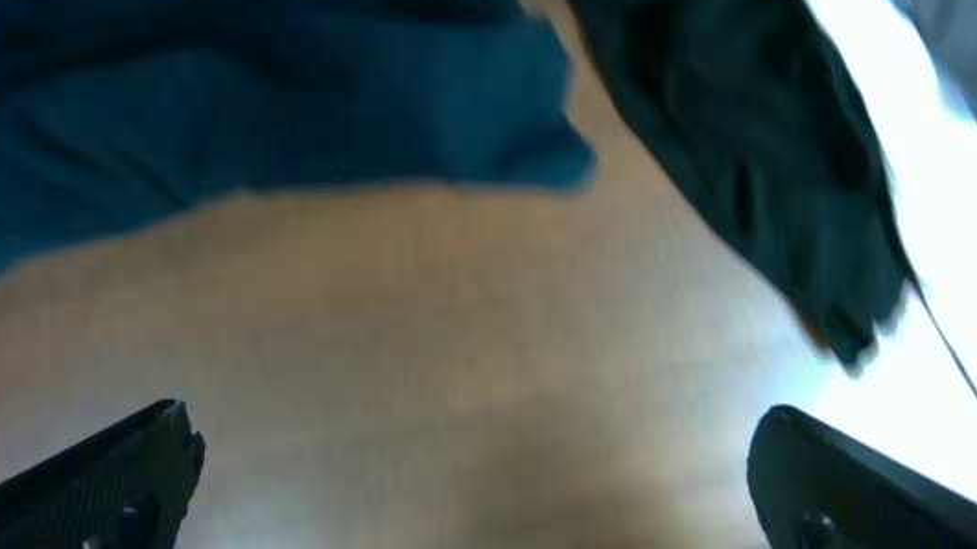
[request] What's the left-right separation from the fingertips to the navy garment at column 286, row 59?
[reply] 9.7 centimetres left
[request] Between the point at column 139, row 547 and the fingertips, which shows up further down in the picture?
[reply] the point at column 139, row 547
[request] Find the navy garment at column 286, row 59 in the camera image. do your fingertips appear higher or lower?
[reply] lower
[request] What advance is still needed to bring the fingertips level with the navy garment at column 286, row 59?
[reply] 23.9 centimetres
